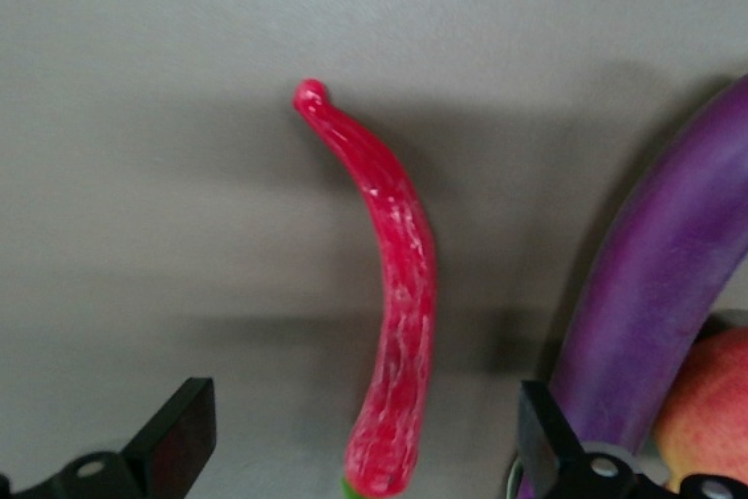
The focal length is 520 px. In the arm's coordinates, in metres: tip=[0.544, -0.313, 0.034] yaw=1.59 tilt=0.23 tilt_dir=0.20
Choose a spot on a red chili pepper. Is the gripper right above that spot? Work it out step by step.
Red chili pepper: pixel (393, 296)
Going straight down, the gripper lands at: (369, 319)
Error right in the image ≈ 0.009 m
Error up in the image ≈ 0.018 m
Image right, in the arm's axes = (cos(yaw), sin(yaw)) = (cos(1.59), sin(1.59)) = (-0.019, 1.000)
Image up, in the arm's axes = (-sin(yaw), cos(yaw)) = (-1.000, -0.019)
Move = error right × image right + error up × image up = 0.009 × (-0.019, 1.000) + 0.018 × (-1.000, -0.019) = (-0.018, 0.009) m
New position = tip + move = (0.544, -0.313) + (-0.018, 0.009) = (0.526, -0.304) m
Length of the move = √((-0.018)² + 0.009²) = 0.02012 m
Lined up (within 0.02 m)? 0.02012 ≥ 0.02, so no
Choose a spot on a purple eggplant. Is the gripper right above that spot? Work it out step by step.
Purple eggplant: pixel (674, 283)
Going straight down, the gripper lands at: (369, 319)
Error right in the image ≈ 0.101 m
Error up in the image ≈ 0.029 m
Image right, in the arm's axes = (cos(yaw), sin(yaw)) = (cos(1.59), sin(1.59)) = (-0.019, 1.000)
Image up, in the arm's axes = (-sin(yaw), cos(yaw)) = (-1.000, -0.019)
Move = error right × image right + error up × image up = 0.101 × (-0.019, 1.000) + 0.029 × (-1.000, -0.019) = (-0.031, 0.100) m
New position = tip + move = (0.544, -0.313) + (-0.031, 0.100) = (0.513, -0.213) m
Length of the move = √((-0.031)² + 0.100²) = 0.105 m
Lined up (within 0.02 m)? 0.105 ≥ 0.02, so no
